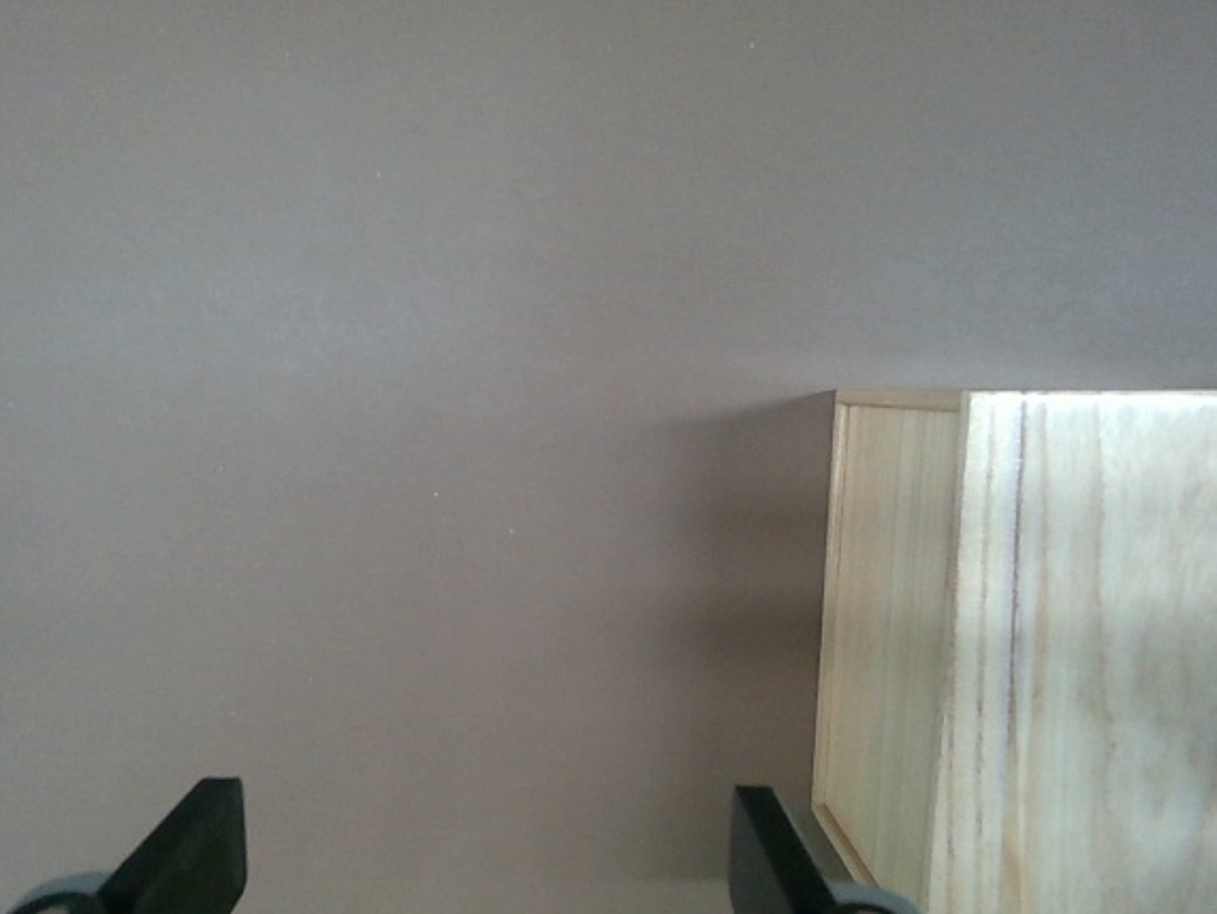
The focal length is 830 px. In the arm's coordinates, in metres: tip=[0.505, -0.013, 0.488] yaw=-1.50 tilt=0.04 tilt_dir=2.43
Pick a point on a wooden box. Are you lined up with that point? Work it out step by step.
Wooden box: pixel (1015, 763)
Where the gripper would land: (544, 527)
Offset right in the image ≈ 0.265 m
Offset up in the image ≈ -0.111 m
Image right, in the arm's axes = (cos(yaw), sin(yaw)) = (cos(-1.50), sin(-1.50)) = (0.071, -0.997)
Image up, in the arm's axes = (-sin(yaw), cos(yaw)) = (0.997, 0.071)
Move = offset right * image right + offset up * image up = 0.265 * (0.071, -0.997) + (-0.111) * (0.997, 0.071) = (-0.092, -0.272) m
Target = tip + move = (0.505, -0.013) + (-0.092, -0.272) = (0.413, -0.285) m
Length of the move = sqrt((-0.092)^2 + (-0.272)^2) = 0.287 m
Lined up (within 0.02 m)? 0.287 >= 0.02, so no
